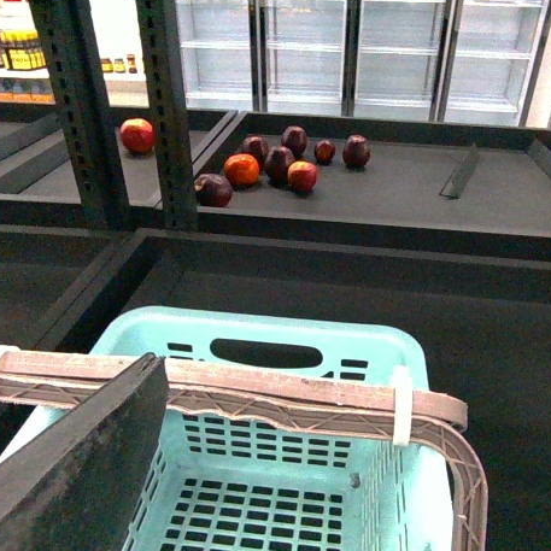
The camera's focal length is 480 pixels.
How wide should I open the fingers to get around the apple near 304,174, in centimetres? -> 7.1
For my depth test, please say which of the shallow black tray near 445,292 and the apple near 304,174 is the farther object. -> apple
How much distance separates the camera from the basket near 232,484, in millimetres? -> 518
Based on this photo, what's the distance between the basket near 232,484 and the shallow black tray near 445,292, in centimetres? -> 47.8
